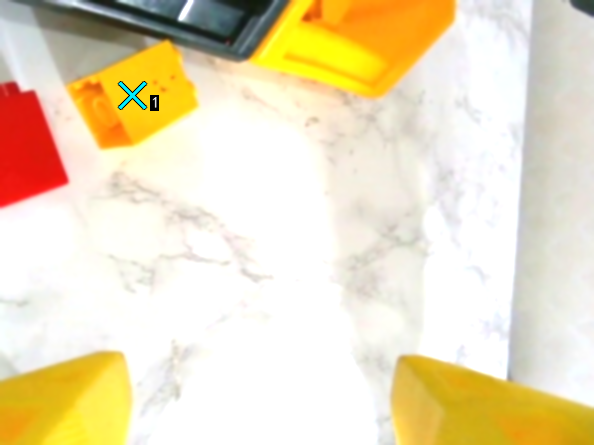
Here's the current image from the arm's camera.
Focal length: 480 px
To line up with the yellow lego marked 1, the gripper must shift left.
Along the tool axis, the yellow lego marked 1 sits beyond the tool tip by 125 mm.
